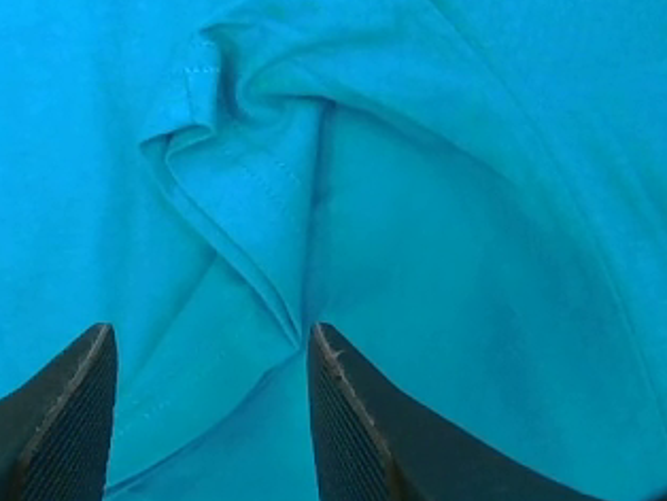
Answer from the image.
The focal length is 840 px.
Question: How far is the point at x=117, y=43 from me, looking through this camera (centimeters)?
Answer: 23.6

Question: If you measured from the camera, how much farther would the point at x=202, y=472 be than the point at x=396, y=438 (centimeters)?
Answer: 13.5

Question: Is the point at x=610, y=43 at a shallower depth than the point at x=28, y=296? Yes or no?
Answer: yes

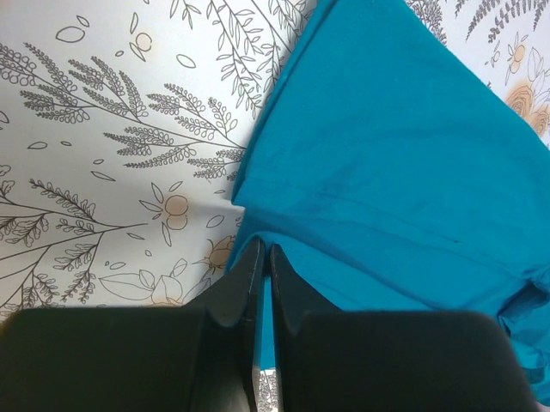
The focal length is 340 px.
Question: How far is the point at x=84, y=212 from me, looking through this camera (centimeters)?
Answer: 13.6

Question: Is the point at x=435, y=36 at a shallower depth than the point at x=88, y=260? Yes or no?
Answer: no

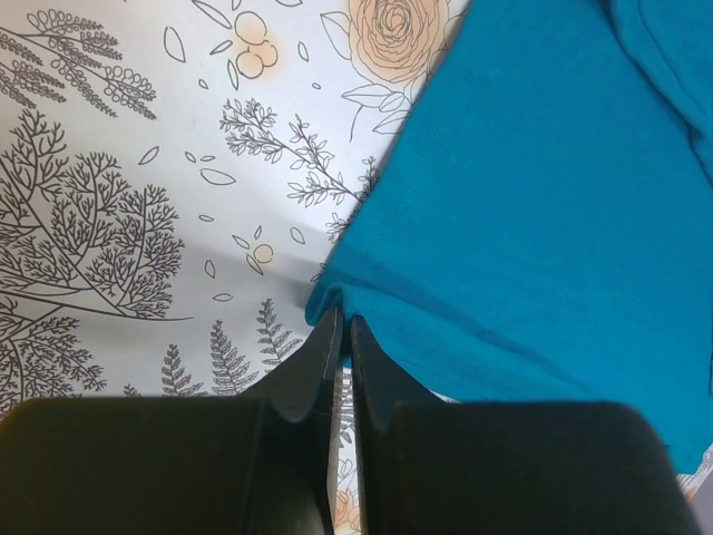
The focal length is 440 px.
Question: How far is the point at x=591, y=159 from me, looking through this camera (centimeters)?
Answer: 21.8

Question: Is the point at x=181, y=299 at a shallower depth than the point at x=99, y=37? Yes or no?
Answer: no

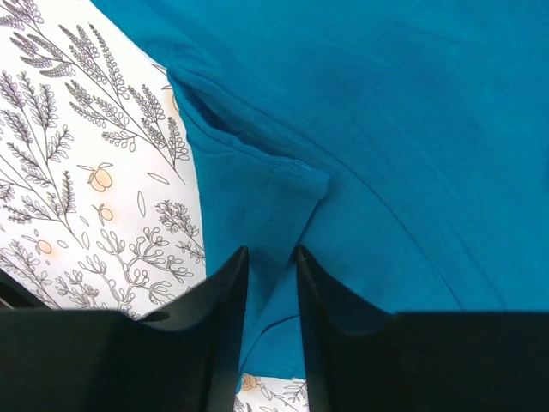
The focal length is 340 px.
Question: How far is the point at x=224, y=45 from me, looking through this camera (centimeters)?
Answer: 12.0

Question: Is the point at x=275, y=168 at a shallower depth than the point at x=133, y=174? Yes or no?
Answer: yes

